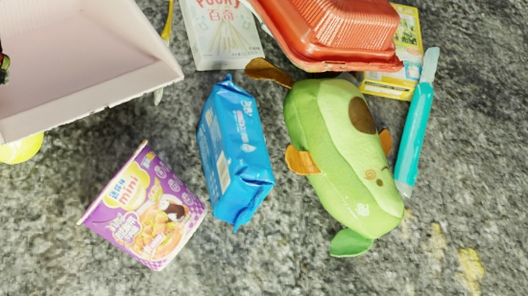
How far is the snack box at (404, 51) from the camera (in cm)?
115.0
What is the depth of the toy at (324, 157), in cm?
100.3
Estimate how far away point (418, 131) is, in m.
1.074
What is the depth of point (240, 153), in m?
0.947
